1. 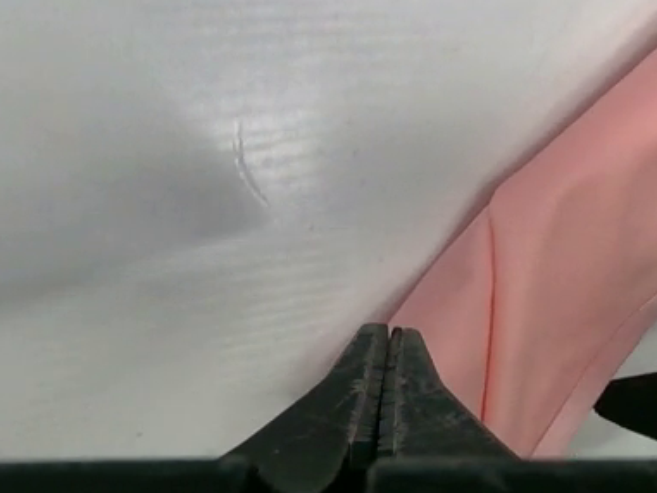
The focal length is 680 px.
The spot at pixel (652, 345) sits 28.0 cm from the camera.
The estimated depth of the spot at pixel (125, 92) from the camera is 15.4 cm.
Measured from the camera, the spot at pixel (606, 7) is 19.8 cm away.
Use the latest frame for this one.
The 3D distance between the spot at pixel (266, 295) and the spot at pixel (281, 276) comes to 0.7 cm.
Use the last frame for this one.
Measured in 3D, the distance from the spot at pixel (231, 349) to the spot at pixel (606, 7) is 15.0 cm.
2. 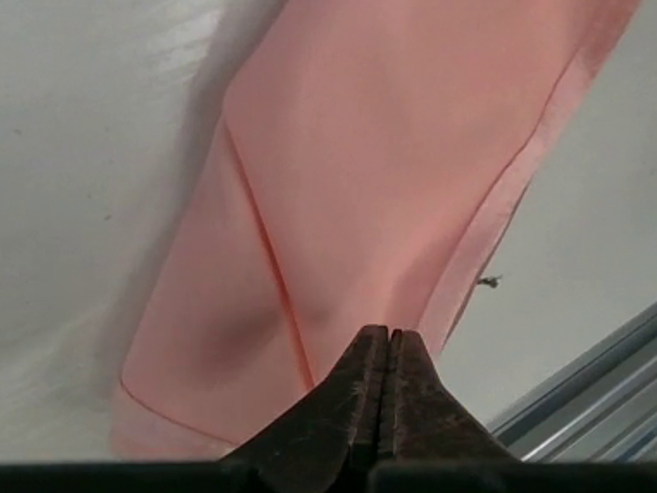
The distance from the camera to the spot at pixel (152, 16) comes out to 14.5 cm.
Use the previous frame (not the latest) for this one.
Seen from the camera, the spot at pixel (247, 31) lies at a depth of 15.9 cm.
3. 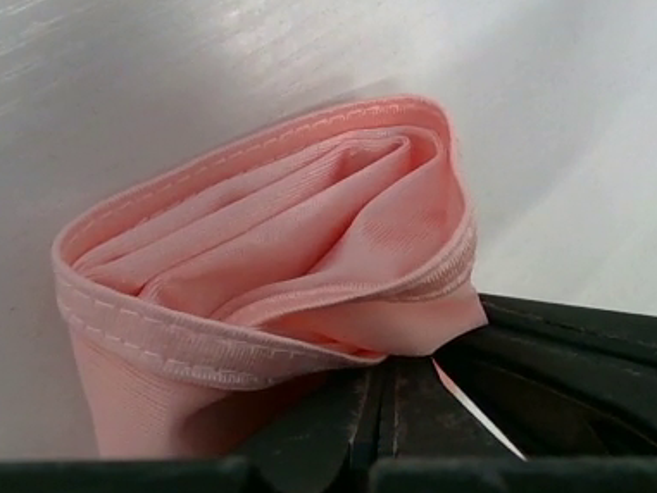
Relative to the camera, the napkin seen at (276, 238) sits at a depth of 11.1 cm.
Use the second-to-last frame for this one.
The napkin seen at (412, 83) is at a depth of 16.3 cm.
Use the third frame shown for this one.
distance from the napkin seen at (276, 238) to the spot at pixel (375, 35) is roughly 4.7 cm
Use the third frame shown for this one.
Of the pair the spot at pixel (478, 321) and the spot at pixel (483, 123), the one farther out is the spot at pixel (483, 123).
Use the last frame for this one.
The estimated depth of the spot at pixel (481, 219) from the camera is 17.0 cm.
